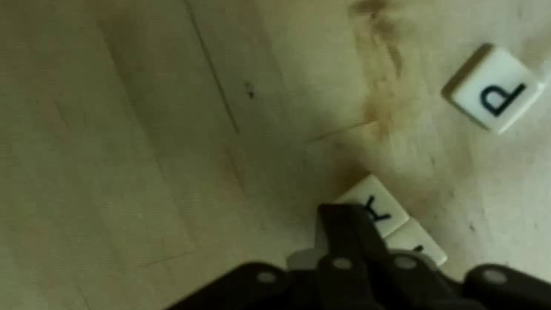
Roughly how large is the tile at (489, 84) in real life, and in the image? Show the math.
Physical size ≈ 2.1 cm
Edges: (466, 64), (523, 113)
Apparent size = √((523 - 466)² + (113 - 64)²) = 75 px
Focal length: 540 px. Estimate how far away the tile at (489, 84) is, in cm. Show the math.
Depth = focal length · physical size / apparent size = 540 · 2.1 / 75 = 15.1 cm
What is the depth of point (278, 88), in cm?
16.3
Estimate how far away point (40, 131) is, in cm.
17.6
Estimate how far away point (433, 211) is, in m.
0.171
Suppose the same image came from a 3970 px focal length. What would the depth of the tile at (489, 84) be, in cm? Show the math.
Depth = focal length · physical size / apparent size = 3970 · 2.1 / 75 = 111.2 cm
